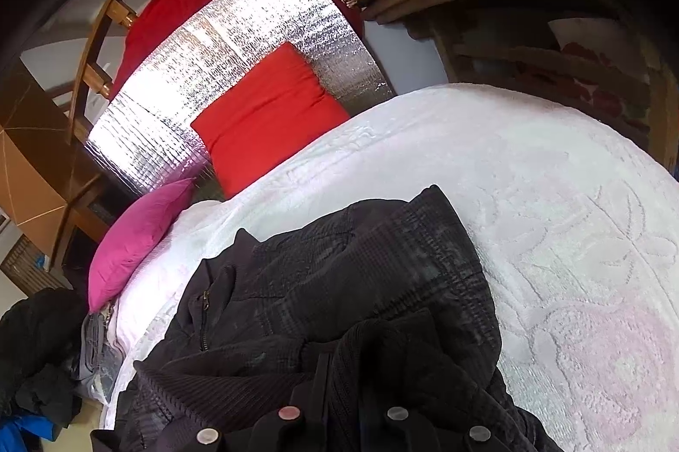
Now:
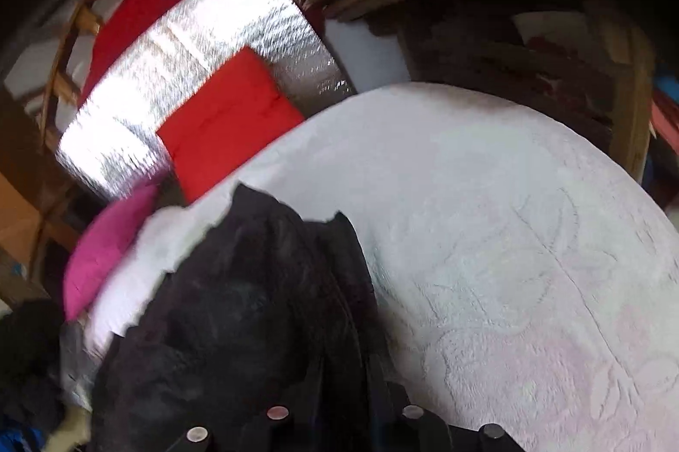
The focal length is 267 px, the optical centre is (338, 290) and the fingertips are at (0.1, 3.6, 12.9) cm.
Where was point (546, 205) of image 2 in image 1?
[616, 196]
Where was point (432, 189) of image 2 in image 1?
[511, 177]
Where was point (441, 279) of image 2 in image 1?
[539, 261]
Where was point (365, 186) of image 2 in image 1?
[441, 174]
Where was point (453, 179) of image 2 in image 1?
[529, 170]
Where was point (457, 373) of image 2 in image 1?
[567, 352]
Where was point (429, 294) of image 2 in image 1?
[529, 275]
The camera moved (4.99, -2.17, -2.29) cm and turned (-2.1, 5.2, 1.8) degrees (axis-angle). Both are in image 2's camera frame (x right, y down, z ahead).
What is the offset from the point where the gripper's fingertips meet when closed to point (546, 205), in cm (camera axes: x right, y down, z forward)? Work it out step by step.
Match in image 1: (616, 196)
Lens distortion: too large to triangulate
Depth by eye: about 15.6 cm
Right of the camera: about 16.5 cm
Down from the camera: about -6.8 cm
Offset = (right, down, depth) - fingertips = (16.5, -6.8, 15.6) - (0.1, 3.6, 12.9) = (16.4, -10.4, 2.7) cm
If I closed now, would that point be between the fingertips? no
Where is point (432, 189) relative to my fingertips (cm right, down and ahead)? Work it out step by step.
Match in image 1: (511, 177)
Lens distortion: too large to triangulate
Depth by eye: about 22.0 cm
Right of the camera: about 8.5 cm
Down from the camera: about -9.3 cm
Offset = (right, down, depth) - fingertips = (8.5, -9.3, 22.0) - (0.1, 3.6, 12.9) = (8.4, -12.9, 9.1) cm
If I closed now, would that point be between the fingertips? no
